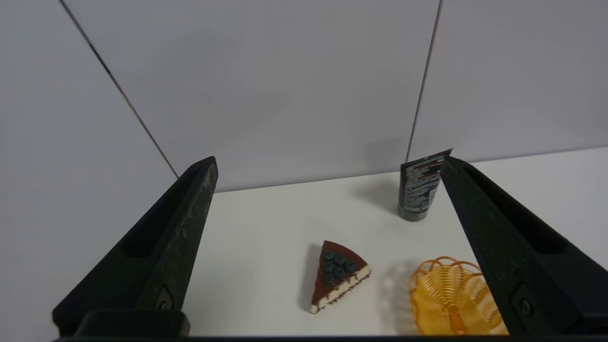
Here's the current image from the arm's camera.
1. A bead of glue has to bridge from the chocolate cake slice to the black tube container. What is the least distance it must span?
111 millimeters.
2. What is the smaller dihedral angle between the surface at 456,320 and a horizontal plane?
2°.
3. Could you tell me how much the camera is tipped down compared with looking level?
49°.
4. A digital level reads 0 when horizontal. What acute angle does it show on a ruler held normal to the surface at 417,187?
9°.
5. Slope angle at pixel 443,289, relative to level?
36°.
